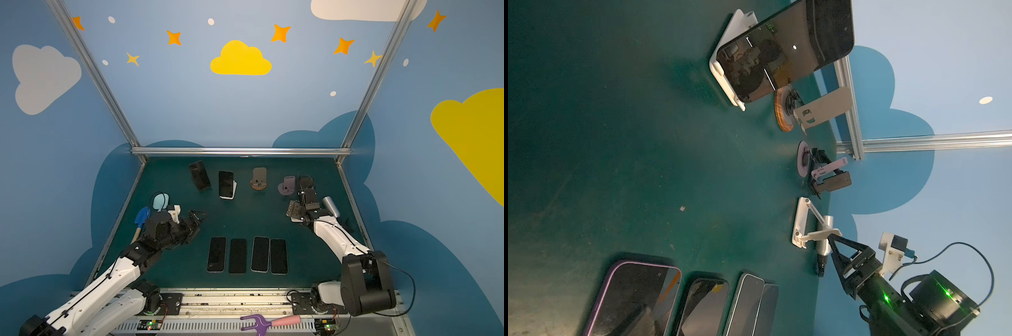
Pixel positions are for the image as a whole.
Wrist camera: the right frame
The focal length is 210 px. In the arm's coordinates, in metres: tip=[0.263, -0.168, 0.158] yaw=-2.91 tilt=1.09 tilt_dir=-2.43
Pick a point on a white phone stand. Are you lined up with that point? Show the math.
White phone stand: pixel (725, 84)
Going straight down, the gripper lands at: (597, 255)
Gap right in the image: about 0.137 m
Gap up in the image: about 0.164 m
Image right, in the arm's axes = (cos(yaw), sin(yaw)) = (cos(-2.91), sin(-2.91)) = (-0.973, -0.230)
Image up, in the arm's axes = (-sin(yaw), cos(yaw)) = (0.230, -0.973)
Move = gap right * image right + gap up * image up = 0.137 * (-0.973, -0.230) + 0.164 * (0.230, -0.973) = (-0.096, -0.191) m
Goal = tip + move = (0.263, -0.168) + (-0.096, -0.191) = (0.167, -0.359) m
Length of the move = sqrt((-0.096)^2 + (-0.191)^2) = 0.214 m
Lined up (within 0.02 m)? 0.214 >= 0.02, so no
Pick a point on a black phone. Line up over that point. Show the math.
Black phone: pixel (784, 42)
Going straight down, the gripper lands at: (597, 255)
Gap right in the image: about 0.129 m
Gap up in the image: about 0.184 m
Image right, in the arm's axes = (cos(yaw), sin(yaw)) = (cos(-2.91), sin(-2.91)) = (-0.973, -0.230)
Image up, in the arm's axes = (-sin(yaw), cos(yaw)) = (0.230, -0.973)
Move = gap right * image right + gap up * image up = 0.129 * (-0.973, -0.230) + 0.184 * (0.230, -0.973) = (-0.083, -0.209) m
Goal = tip + move = (0.263, -0.168) + (-0.083, -0.209) = (0.180, -0.377) m
Length of the move = sqrt((-0.083)^2 + (-0.209)^2) = 0.225 m
Lined up to begin with (within 0.02 m)? 0.225 >= 0.02, so no
